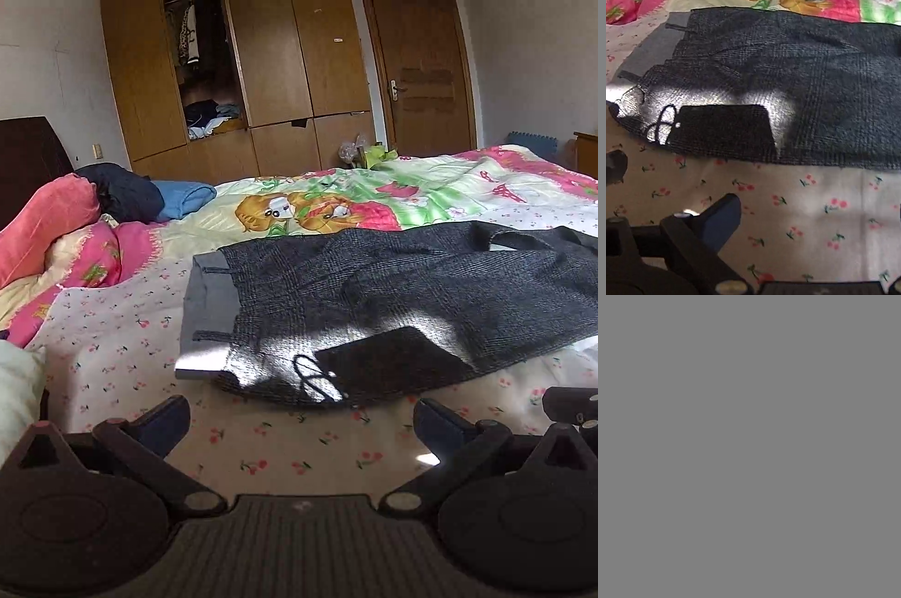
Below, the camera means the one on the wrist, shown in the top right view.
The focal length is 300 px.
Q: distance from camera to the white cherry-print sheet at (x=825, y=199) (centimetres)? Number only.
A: 24.0
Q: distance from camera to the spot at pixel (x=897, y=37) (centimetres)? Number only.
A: 37.8
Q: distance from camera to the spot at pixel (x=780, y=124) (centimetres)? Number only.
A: 28.7
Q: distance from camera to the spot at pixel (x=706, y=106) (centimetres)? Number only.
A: 32.0
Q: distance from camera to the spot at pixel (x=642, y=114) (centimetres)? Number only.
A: 31.6
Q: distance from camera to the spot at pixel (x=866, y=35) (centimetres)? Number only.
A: 38.7
